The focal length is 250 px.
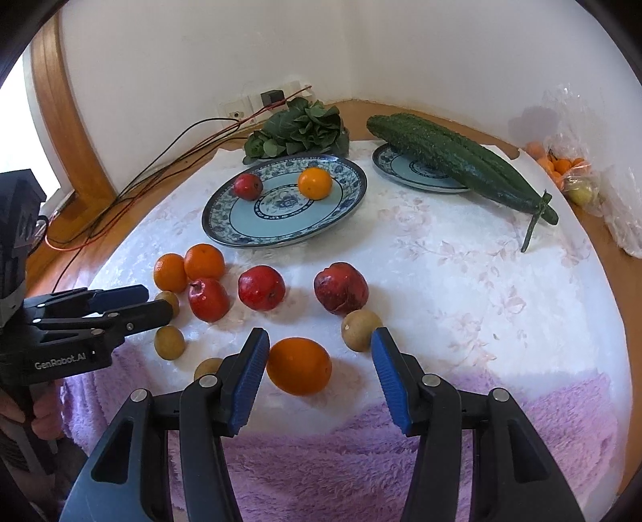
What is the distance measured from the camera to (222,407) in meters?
0.06

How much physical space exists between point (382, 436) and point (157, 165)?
0.69m

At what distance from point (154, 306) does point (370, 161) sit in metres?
0.30

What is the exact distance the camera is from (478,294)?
15.0cm

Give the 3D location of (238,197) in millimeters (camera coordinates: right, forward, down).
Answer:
(-98, 276, -86)

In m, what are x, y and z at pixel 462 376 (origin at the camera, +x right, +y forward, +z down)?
(0.082, 0.117, 0.062)

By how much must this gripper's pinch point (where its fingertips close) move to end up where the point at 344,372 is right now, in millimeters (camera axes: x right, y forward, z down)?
(12, 5, 23)

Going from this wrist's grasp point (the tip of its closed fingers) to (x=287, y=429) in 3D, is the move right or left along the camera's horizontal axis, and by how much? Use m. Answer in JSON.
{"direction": "left", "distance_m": 0.020}

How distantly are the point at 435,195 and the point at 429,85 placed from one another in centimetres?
42.6

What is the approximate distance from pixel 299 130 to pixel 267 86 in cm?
39.1

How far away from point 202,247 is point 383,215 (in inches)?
6.37

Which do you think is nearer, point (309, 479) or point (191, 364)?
point (309, 479)

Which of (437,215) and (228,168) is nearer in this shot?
(437,215)

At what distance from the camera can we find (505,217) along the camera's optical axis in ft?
0.65

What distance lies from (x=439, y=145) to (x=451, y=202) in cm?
6.1

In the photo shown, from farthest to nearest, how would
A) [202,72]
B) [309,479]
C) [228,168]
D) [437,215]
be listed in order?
[202,72], [228,168], [437,215], [309,479]

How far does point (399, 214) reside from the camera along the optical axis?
21.8 centimetres

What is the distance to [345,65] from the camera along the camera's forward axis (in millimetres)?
575

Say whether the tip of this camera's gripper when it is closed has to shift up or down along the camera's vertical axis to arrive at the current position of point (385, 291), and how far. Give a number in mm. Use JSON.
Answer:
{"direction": "up", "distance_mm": 21}

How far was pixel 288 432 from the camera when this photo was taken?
11.3cm

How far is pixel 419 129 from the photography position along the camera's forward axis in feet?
0.78

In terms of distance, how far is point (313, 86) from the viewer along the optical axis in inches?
22.90

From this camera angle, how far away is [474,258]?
0.17m

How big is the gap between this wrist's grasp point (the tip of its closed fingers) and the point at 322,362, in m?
0.02

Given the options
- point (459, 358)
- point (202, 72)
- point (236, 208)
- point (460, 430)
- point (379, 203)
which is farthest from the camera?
point (202, 72)

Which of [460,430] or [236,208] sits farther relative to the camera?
[236,208]

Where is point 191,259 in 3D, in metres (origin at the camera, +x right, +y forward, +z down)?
(-0.102, 0.178, -0.008)
